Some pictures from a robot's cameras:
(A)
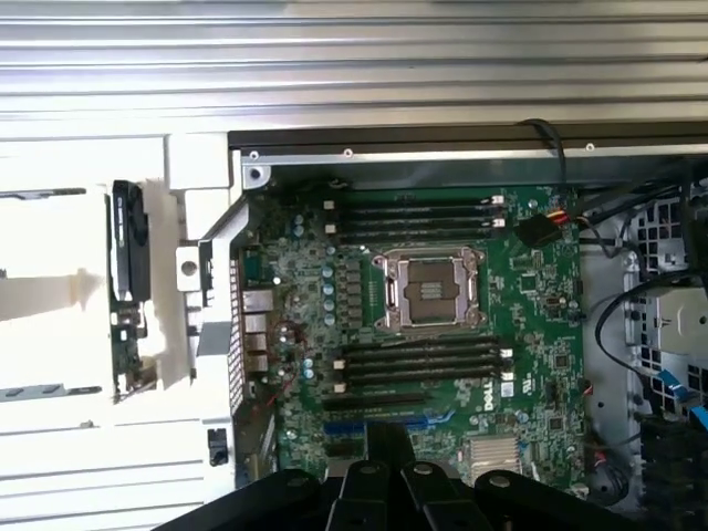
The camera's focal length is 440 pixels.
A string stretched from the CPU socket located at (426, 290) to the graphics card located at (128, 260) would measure 243 mm.
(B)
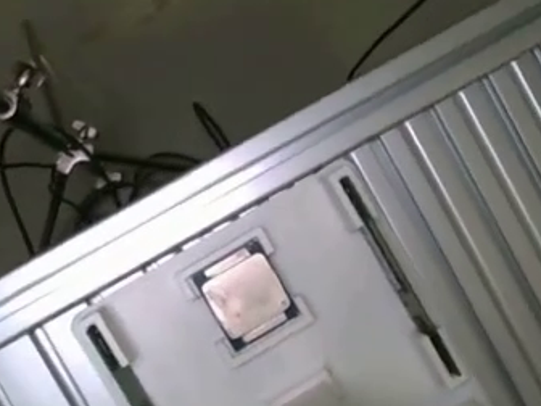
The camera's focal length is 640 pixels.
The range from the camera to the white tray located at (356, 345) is 384 mm.
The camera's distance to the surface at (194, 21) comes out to 1274 mm.
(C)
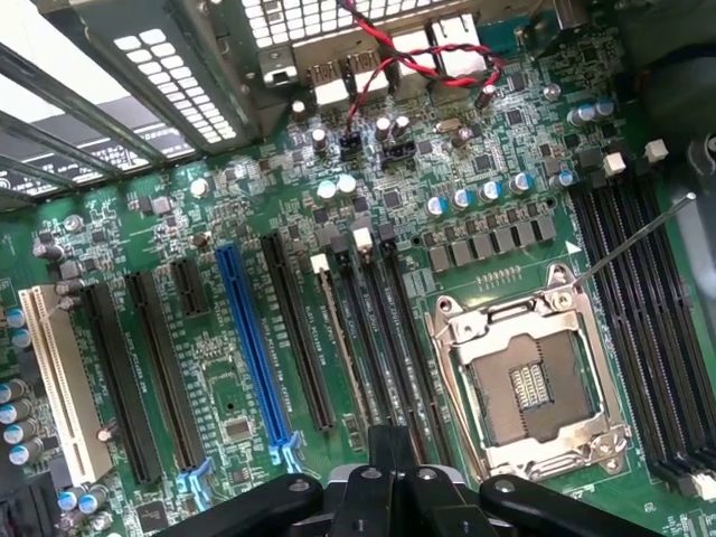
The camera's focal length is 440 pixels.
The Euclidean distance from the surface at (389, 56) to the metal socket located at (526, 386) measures 160 mm.
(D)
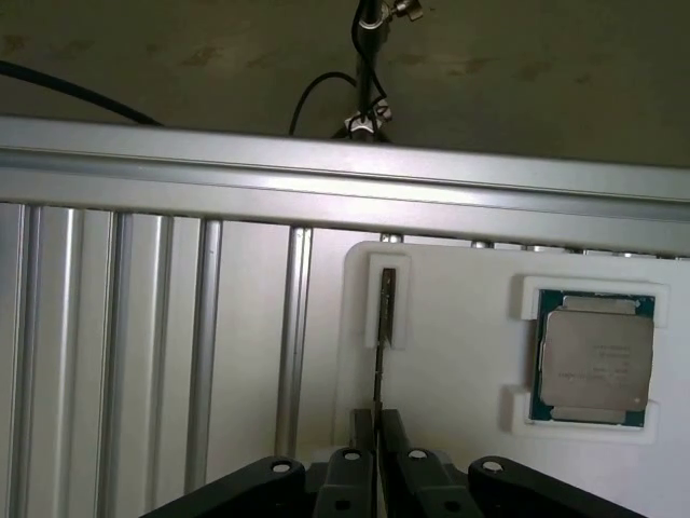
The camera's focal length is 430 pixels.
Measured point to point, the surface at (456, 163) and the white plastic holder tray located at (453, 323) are 69 mm apart.
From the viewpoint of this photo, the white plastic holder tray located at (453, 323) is 178 mm away.
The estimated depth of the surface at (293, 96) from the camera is 1037 mm.
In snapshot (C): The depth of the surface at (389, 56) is 188 mm.
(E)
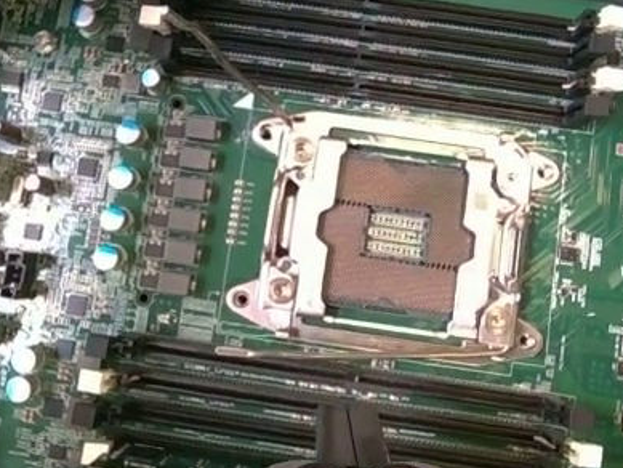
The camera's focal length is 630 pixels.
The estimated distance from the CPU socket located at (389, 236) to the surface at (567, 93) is 76 mm.
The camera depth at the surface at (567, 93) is 207 mm.
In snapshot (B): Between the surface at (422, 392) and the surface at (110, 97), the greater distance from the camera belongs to the surface at (110, 97).
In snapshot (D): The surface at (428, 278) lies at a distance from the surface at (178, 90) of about 1064 mm.
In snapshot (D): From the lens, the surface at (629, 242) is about 182 mm away.
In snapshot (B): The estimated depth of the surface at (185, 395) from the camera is 372 mm.
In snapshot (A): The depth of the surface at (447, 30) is 411 mm.
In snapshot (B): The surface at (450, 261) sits 404 mm from the camera.
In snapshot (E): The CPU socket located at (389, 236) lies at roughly 210 mm from the camera.
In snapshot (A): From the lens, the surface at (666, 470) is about 342 mm away.
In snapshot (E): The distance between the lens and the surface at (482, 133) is 212 mm.
